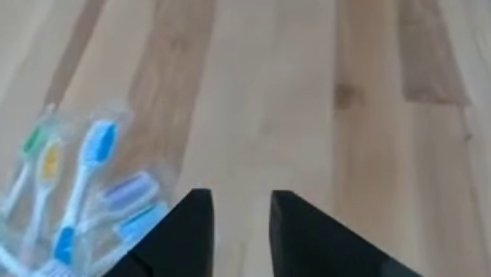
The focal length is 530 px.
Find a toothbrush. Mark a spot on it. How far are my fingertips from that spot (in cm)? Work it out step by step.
Where the fingertips would meet: at (243, 210), depth ≈ 10.9 cm
Toothbrush: at (100, 137), depth ≈ 29.1 cm
Ahead = object depth - fingertip depth = 29.1 - 10.9 = 18.2 cm
Right of the fingertips ≈ -6.2 cm
Down from the fingertips ≈ -0.9 cm
Total distance = sqrt(ahead^2 + right^2 + down^2) = sqrt(18.2^2 + (-6.2)^2 + (-0.9)^2) = 19.2 cm
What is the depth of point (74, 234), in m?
0.271
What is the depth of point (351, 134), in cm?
31.6
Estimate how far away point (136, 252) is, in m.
0.076
